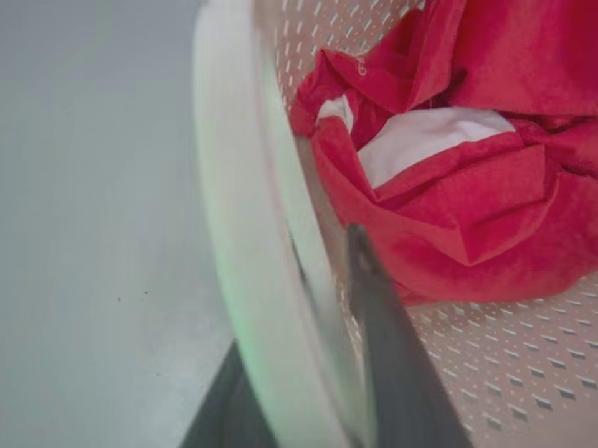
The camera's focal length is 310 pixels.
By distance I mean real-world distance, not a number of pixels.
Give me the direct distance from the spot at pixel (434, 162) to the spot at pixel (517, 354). 131 mm
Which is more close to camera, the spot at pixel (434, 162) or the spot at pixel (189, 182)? the spot at pixel (434, 162)
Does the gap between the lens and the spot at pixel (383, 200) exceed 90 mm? yes
